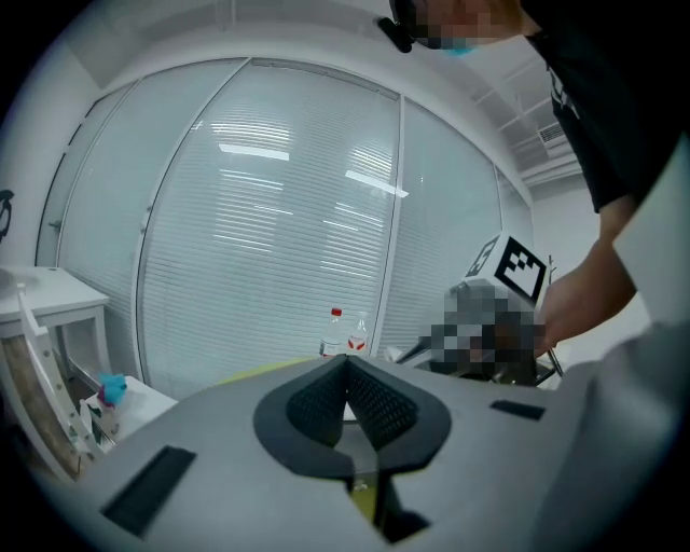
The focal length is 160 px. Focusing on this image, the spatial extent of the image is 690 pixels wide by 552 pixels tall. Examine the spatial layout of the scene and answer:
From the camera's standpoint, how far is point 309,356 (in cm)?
63.3

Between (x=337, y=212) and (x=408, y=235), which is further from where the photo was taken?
(x=408, y=235)

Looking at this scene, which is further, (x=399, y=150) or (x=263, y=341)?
(x=399, y=150)

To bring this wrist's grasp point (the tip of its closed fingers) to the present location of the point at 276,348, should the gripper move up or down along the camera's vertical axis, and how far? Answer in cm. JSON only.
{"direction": "down", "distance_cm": 24.3}

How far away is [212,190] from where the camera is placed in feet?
1.66

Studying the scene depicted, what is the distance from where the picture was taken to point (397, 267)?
0.75 meters

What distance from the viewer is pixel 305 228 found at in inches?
24.62

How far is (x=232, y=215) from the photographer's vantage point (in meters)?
0.54

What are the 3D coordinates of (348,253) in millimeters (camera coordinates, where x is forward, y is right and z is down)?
(681, 12, -93)

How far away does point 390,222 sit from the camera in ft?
2.40

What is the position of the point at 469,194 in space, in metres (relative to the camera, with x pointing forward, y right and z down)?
(0.925, 0.883, -0.582)

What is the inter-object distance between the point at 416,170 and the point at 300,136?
644mm

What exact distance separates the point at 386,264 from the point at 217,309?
0.73 meters

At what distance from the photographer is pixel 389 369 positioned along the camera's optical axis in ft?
0.29

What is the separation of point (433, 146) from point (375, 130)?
451 millimetres

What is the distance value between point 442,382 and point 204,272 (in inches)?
29.31

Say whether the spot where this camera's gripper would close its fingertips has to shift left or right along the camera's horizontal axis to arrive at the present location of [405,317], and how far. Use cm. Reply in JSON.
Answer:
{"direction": "right", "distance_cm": 29.1}

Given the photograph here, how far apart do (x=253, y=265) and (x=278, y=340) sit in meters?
0.31

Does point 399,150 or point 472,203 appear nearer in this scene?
point 399,150

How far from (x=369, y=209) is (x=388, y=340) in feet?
2.04

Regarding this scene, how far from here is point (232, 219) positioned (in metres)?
0.54

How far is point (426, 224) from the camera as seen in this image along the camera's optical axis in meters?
0.80

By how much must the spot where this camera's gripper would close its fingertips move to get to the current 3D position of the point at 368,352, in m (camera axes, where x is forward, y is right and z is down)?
(0.594, 0.095, 0.298)

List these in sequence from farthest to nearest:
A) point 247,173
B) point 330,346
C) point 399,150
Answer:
point 399,150 > point 247,173 > point 330,346

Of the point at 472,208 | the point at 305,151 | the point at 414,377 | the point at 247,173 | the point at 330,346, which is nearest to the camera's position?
the point at 414,377

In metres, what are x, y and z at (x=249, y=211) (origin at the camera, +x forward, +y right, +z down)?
(0.558, -0.376, -0.251)

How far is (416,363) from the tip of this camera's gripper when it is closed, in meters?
0.08
